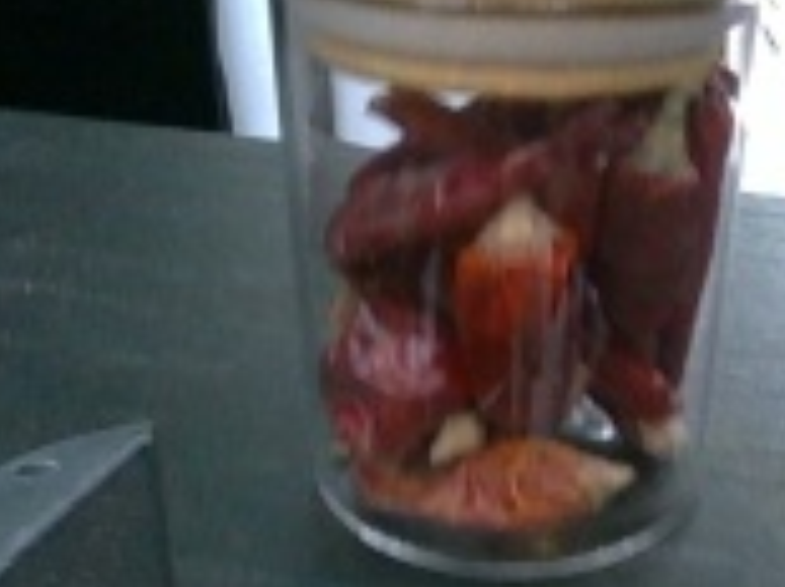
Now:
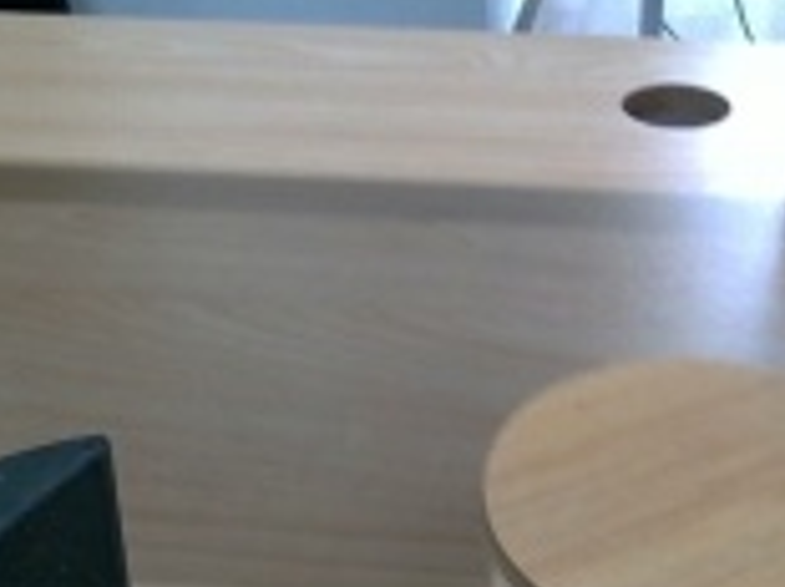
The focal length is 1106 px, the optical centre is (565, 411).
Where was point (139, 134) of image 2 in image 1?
out of view
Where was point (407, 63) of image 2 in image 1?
out of view
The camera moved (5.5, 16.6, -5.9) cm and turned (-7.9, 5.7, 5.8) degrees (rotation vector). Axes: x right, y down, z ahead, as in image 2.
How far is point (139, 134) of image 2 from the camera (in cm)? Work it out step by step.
In image 1: out of view, so can't triangulate
Depth by eye ≈ 43.1 cm
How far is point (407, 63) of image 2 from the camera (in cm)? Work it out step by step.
In image 1: out of view, so can't triangulate
Depth by eye ≈ 49.2 cm
